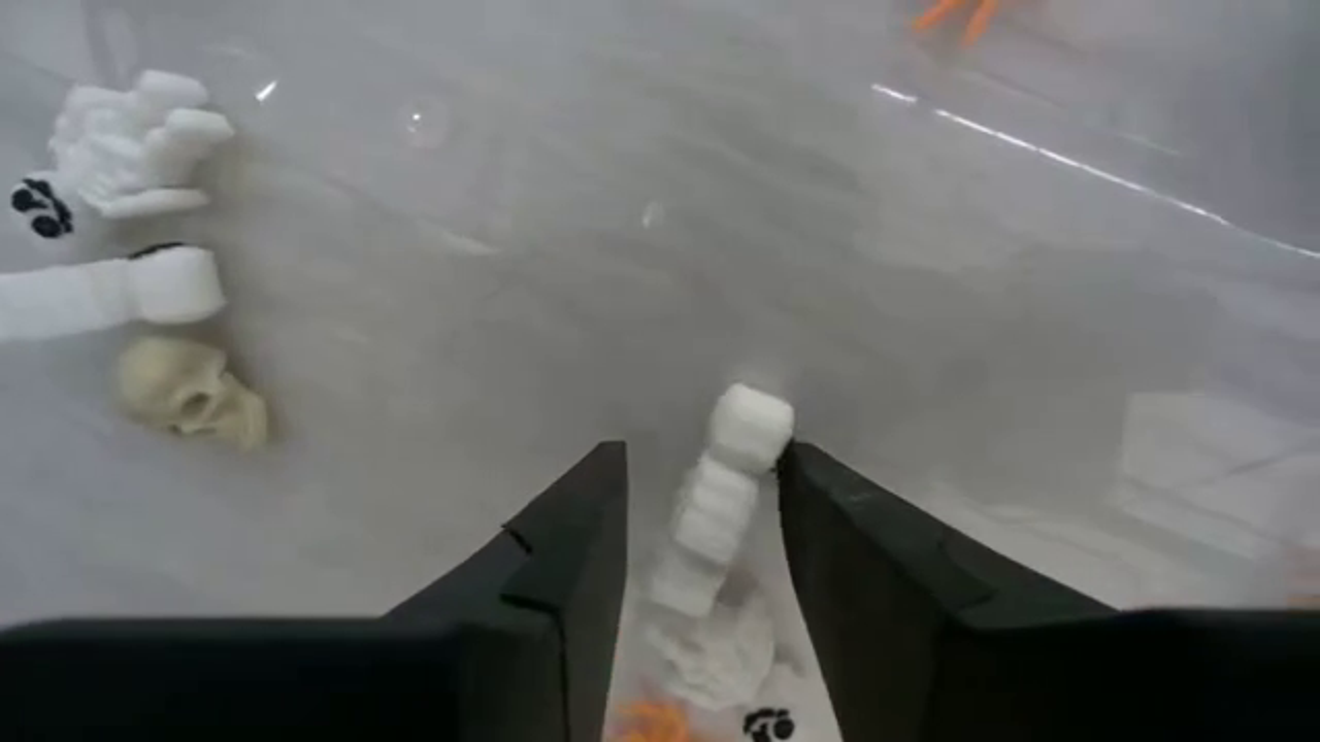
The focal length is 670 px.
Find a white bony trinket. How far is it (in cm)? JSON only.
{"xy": [727, 479], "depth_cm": 10.6}
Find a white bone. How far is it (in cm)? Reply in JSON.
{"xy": [93, 293], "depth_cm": 10.1}
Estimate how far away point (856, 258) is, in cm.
10.1
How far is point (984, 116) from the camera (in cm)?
9.3
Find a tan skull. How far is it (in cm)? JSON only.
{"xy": [190, 392], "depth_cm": 10.9}
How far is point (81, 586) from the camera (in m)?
0.135
